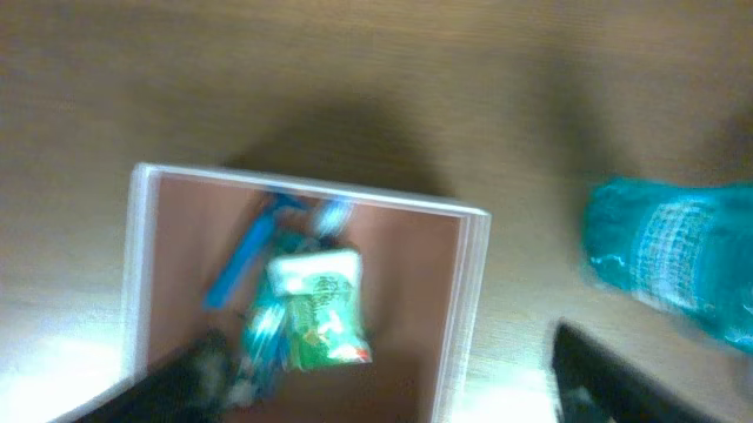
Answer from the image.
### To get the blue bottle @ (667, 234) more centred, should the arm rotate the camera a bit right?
yes

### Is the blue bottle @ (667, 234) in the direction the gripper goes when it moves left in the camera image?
no

